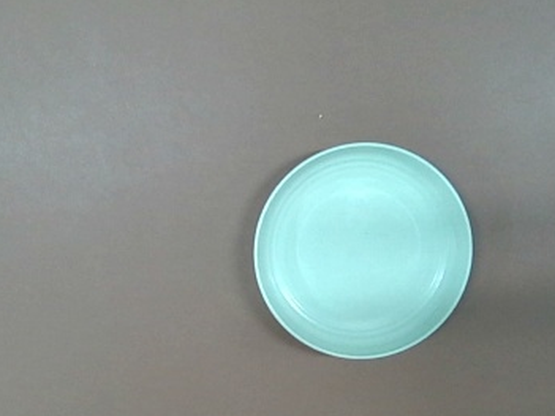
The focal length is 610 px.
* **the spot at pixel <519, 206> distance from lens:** 538 mm
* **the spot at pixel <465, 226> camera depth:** 520 mm
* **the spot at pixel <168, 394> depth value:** 541 mm
